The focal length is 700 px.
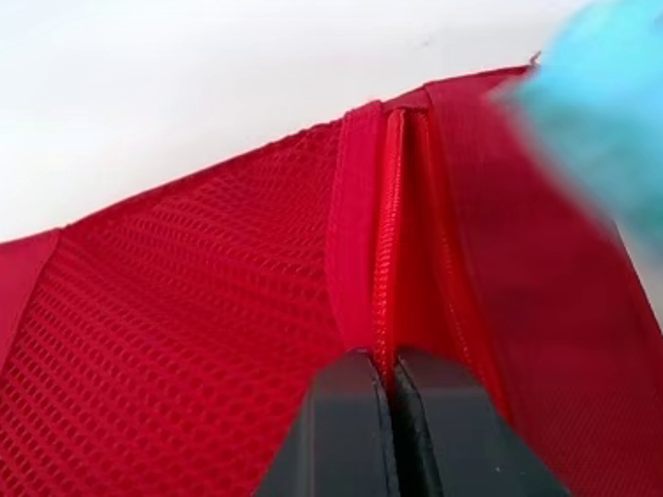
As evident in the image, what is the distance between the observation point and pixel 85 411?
144mm

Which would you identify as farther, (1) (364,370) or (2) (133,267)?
(2) (133,267)

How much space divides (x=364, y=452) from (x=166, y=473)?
0.073 metres

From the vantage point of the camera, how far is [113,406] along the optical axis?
0.142 metres

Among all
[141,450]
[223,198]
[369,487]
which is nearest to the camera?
[369,487]

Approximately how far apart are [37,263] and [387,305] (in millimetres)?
129

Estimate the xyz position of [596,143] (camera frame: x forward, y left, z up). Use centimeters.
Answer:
(10.5, -3.9, 1.5)

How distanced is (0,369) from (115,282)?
0.035 meters

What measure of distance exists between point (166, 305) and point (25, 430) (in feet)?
0.135

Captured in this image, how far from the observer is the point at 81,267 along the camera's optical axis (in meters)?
0.181

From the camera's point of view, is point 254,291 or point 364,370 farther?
point 254,291

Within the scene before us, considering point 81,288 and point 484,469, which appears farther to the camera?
point 81,288

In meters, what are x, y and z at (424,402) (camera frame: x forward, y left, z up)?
(0.074, -0.010, -0.017)

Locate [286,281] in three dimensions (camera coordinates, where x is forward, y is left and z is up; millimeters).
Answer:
(143, 9, -7)

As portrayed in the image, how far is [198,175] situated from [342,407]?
0.425 ft

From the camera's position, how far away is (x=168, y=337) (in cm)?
15.1

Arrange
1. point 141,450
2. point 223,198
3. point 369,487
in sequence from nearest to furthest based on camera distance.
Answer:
point 369,487 → point 141,450 → point 223,198

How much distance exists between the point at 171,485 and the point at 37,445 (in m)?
0.036

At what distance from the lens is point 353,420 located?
0.071 metres

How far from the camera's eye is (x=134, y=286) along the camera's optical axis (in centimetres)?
16.8

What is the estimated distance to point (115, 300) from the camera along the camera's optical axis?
0.167m

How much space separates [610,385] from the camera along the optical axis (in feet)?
0.470

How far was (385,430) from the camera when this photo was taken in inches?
2.78
